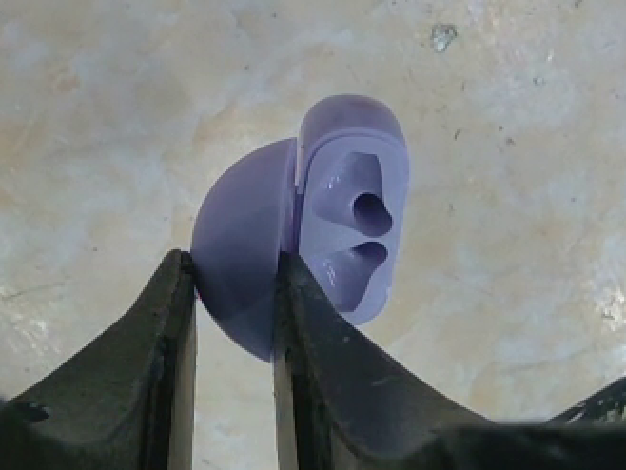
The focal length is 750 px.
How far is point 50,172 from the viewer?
0.231 meters

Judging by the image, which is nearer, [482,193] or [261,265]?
[261,265]

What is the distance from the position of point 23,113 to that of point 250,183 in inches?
4.74

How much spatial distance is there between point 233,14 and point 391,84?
58mm

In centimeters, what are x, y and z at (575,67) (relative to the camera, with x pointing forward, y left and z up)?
(26.0, -8.9, 5.8)

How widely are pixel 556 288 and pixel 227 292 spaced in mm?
189

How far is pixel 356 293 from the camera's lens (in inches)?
6.07

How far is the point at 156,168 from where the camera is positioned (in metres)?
0.239

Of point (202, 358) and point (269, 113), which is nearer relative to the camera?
point (269, 113)

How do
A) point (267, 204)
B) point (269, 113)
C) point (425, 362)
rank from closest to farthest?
1. point (267, 204)
2. point (269, 113)
3. point (425, 362)

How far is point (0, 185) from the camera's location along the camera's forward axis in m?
0.229

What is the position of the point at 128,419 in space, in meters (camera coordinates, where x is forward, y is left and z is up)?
(0.076, 0.019, -0.019)

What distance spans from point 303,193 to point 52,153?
12.2cm

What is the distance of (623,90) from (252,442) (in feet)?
0.610

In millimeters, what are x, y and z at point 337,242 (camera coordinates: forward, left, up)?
(146, -4, -1)

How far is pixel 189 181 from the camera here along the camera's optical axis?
24.3 cm

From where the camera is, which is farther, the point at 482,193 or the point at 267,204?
the point at 482,193

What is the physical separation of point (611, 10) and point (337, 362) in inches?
8.17

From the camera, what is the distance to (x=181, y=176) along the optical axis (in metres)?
0.242

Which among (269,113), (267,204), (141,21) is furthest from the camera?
(269,113)

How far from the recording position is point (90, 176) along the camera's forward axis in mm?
235

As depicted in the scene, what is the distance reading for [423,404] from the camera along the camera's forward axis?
8.4cm

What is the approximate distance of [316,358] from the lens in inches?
3.88
